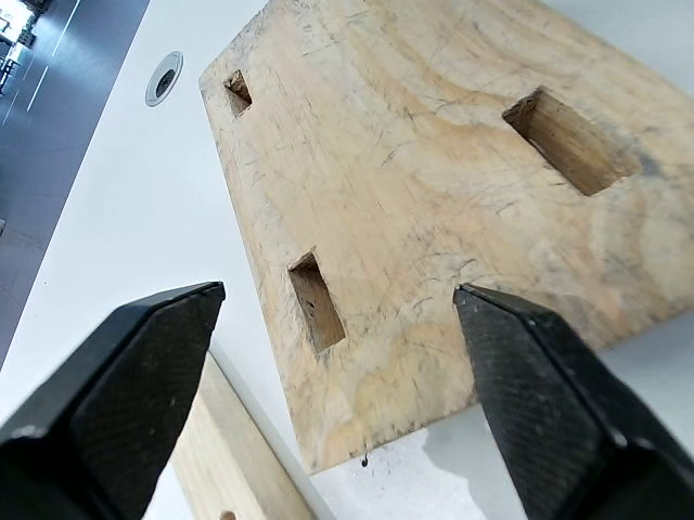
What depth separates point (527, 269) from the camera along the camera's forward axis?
8.8 cm

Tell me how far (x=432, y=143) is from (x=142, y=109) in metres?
0.32

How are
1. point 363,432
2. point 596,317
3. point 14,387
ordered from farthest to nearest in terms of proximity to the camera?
point 14,387
point 363,432
point 596,317

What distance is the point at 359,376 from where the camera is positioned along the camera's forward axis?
102mm

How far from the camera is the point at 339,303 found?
112mm

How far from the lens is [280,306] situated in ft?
0.40

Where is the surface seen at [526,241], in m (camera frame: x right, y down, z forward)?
(0.049, -0.010, 0.090)

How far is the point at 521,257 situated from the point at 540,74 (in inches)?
2.24

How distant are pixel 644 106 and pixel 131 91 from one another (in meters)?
0.42

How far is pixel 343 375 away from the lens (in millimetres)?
105

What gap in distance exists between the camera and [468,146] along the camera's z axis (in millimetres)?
104

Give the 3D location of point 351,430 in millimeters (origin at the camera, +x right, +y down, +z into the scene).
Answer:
(1, 49, 104)

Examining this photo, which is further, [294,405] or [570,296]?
[294,405]

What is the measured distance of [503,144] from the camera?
3.91 inches

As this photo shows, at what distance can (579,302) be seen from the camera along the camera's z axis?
80 mm

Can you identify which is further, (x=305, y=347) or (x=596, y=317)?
(x=305, y=347)

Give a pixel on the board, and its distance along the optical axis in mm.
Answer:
(435,194), 106 mm

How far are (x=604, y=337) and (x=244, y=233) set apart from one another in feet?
0.41
